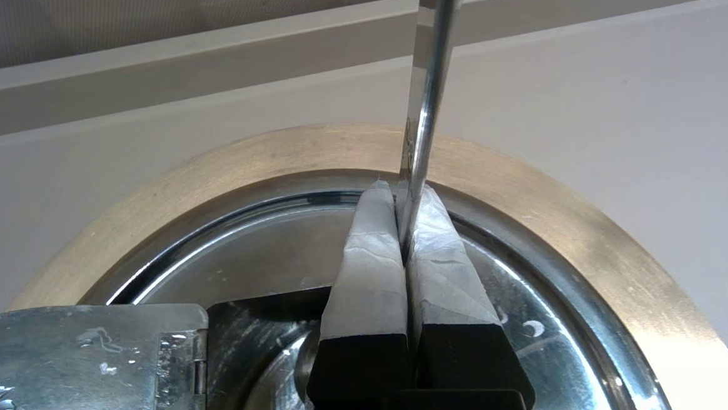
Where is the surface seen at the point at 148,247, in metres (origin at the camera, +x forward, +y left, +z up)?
(0.187, 0.100, -0.020)

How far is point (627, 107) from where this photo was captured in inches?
9.00

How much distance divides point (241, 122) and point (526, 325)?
185 mm

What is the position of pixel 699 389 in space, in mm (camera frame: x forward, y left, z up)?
(146, -122, -67)

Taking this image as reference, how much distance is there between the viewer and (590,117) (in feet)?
0.744

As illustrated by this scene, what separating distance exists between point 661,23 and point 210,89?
284mm

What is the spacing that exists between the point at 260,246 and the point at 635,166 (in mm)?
194

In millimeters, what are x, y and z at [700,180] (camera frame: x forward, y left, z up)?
(204, -169, 12)

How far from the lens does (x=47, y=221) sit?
0.213 metres

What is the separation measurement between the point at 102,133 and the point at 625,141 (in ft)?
0.973

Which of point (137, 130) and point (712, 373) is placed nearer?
point (712, 373)

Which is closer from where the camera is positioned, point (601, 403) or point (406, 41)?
point (601, 403)

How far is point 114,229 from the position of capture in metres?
0.194

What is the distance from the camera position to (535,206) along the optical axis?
0.187 meters

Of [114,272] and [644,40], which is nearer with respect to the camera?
[114,272]

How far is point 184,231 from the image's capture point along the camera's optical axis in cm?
19.0

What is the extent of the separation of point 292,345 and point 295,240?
0.047 m

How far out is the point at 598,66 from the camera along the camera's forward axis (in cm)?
24.4

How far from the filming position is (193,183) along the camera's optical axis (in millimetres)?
204

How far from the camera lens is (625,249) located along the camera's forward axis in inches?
6.96

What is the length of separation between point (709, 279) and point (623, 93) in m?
0.111
